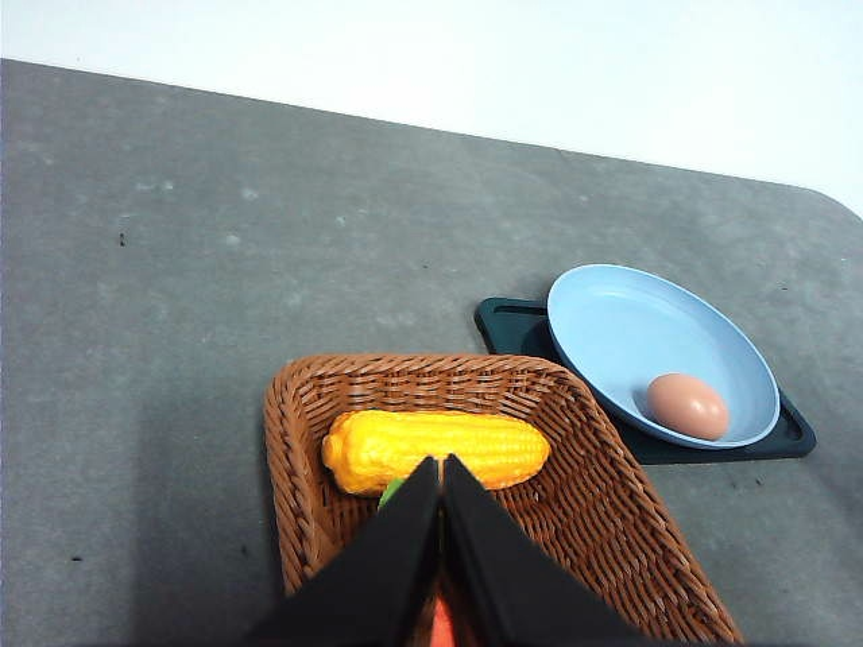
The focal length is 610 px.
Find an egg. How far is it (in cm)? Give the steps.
Pixel: (684, 403)
Endpoints: (680, 432), (697, 379)
Apparent size = sqrt((697 - 680)^2 + (432 - 379)^2) = 56 px
Real size: about 4.4 cm
Distance = focal length * real size / apparent size = 610 * 4.4 / 56 = 47.9 cm
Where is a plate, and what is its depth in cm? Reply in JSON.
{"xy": [627, 326], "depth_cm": 56.7}
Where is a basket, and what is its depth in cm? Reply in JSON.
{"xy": [591, 511], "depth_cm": 35.1}
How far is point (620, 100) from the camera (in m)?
0.852
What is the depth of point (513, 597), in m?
0.076
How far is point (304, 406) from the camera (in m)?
0.327
